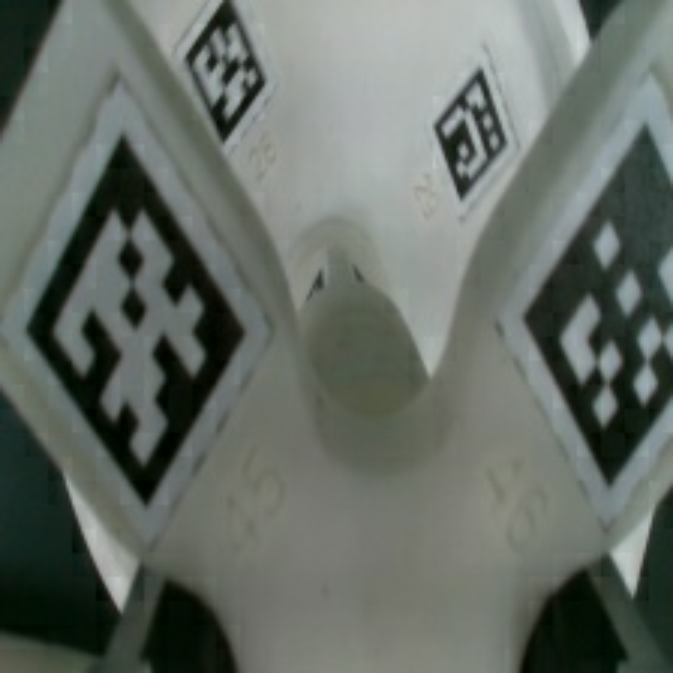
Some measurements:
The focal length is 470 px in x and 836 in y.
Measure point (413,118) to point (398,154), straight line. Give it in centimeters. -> 0.9 centimeters
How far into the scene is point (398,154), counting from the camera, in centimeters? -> 17.1 centimeters
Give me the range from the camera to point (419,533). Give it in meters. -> 0.063 meters
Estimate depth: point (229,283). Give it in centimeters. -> 5.4 centimeters
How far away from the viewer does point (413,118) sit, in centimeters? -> 16.9 centimeters
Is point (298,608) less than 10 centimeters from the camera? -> yes
